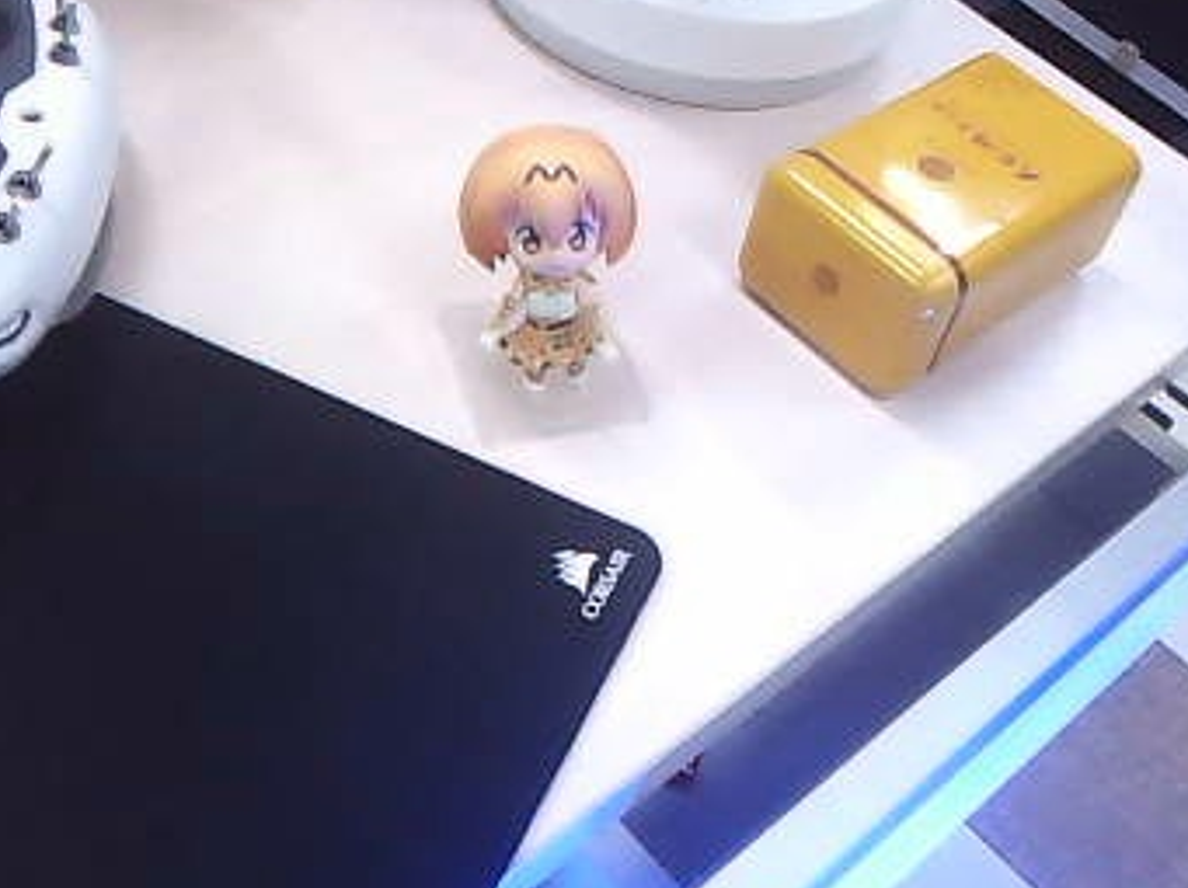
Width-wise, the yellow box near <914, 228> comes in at 8.9 cm.
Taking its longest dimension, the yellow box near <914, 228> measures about 14.3 cm.
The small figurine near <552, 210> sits 48.0 cm from the camera.
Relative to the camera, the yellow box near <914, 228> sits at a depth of 55.0 cm.
